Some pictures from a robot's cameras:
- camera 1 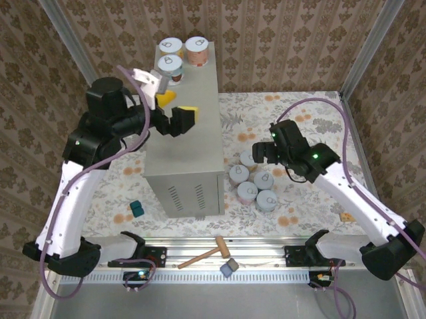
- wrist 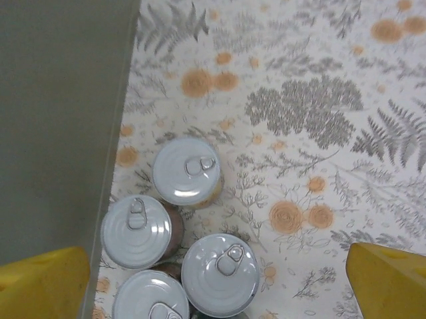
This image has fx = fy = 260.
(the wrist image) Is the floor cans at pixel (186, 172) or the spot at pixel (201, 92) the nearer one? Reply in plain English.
Weighing the floor cans at pixel (186, 172) against the spot at pixel (201, 92) for camera distance, the nearer is the floor cans at pixel (186, 172).
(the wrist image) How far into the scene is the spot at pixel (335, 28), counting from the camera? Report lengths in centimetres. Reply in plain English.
The distance from the camera to the spot at pixel (335, 28) is 37.9 cm.
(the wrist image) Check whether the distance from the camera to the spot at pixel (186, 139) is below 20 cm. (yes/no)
no
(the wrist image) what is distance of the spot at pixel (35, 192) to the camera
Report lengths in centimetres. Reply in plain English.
In camera coordinates, the spot at pixel (35, 192) has a depth of 21.5 cm.
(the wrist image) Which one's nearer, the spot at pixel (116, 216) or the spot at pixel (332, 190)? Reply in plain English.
Between the spot at pixel (116, 216) and the spot at pixel (332, 190), the lens is nearest to the spot at pixel (116, 216).
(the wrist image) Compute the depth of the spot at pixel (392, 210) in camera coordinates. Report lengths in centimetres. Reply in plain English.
The distance from the camera to the spot at pixel (392, 210) is 30.4 cm.
